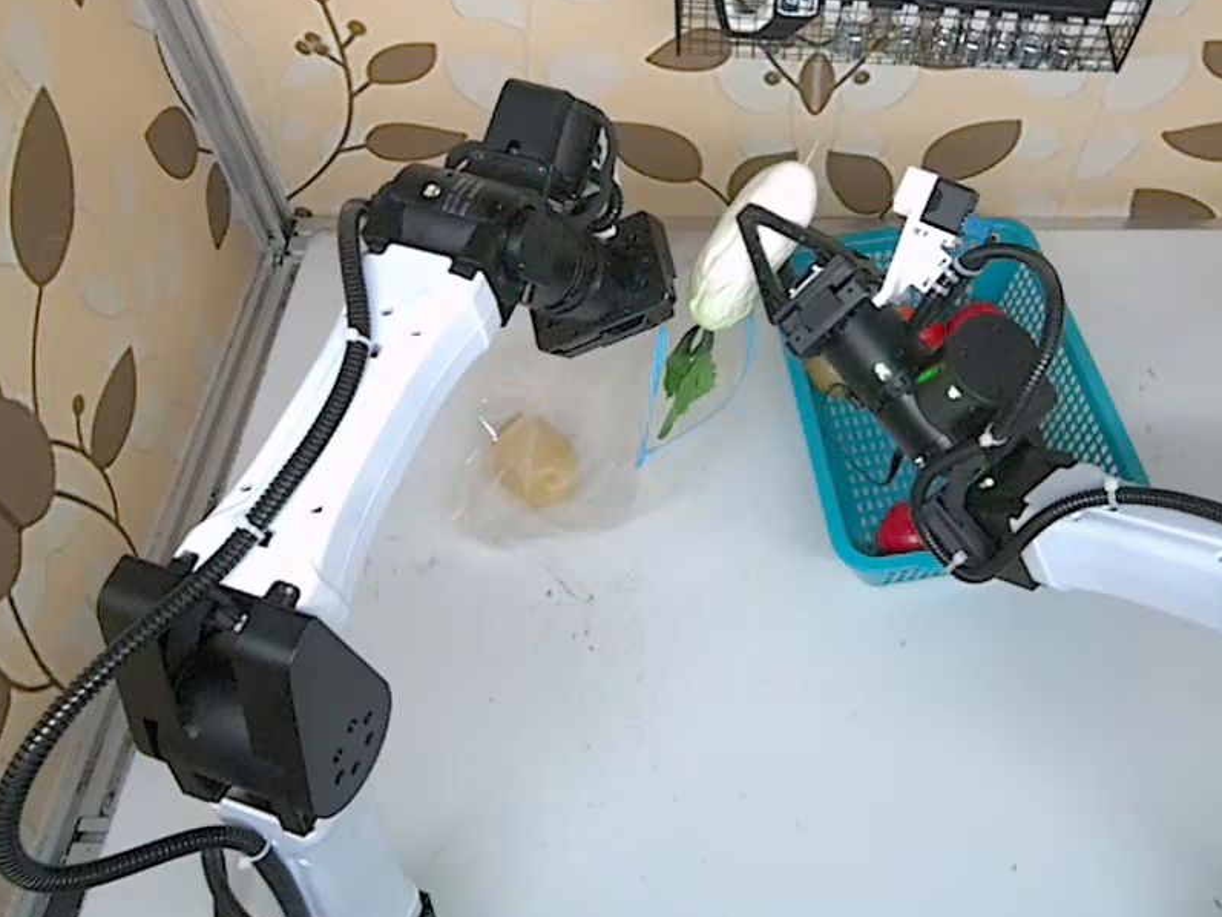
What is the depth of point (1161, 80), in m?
1.122
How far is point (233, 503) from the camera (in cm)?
47.9
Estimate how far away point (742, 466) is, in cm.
103.1
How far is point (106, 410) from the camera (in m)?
0.962
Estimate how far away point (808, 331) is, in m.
0.694
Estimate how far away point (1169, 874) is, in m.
0.816
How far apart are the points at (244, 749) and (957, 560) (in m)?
0.394
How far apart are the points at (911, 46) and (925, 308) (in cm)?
27.3
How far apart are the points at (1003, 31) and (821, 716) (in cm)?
55.7
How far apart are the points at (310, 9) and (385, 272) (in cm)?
63.2
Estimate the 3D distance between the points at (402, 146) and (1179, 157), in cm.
81.6
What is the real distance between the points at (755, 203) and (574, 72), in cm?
44.4
